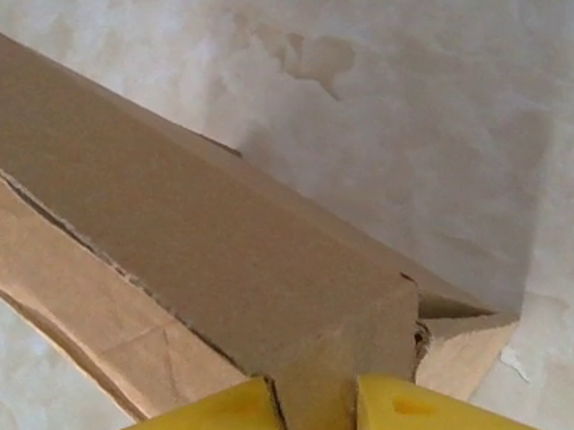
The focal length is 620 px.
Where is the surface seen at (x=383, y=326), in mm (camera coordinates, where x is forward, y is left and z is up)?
(99, -15, -18)

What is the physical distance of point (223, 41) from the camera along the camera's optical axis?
32.6 centimetres

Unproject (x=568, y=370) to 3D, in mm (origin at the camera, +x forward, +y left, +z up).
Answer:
(235, -107, -59)

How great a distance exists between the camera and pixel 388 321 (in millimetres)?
100

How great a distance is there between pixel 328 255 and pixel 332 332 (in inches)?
0.89

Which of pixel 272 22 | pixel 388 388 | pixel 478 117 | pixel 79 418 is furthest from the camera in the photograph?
pixel 79 418

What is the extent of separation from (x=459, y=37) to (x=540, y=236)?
0.308ft

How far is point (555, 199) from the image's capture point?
0.24m

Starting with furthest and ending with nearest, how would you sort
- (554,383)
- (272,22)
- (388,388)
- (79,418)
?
(79,418) → (272,22) → (554,383) → (388,388)

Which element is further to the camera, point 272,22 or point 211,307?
point 272,22

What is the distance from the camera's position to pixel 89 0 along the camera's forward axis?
0.38 m

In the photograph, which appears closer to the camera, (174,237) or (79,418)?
(174,237)

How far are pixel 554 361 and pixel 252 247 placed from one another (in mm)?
181

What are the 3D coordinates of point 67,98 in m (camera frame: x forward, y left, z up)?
(0.136, 0.048, 0.025)

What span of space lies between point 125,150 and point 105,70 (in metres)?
0.26

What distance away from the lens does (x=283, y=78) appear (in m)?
0.31

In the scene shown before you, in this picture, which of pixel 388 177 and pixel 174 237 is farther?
pixel 388 177

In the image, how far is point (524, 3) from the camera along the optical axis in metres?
0.26

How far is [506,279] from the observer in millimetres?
249

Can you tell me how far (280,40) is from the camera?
310mm

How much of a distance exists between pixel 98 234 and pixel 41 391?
0.977 ft

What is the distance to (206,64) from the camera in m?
0.33
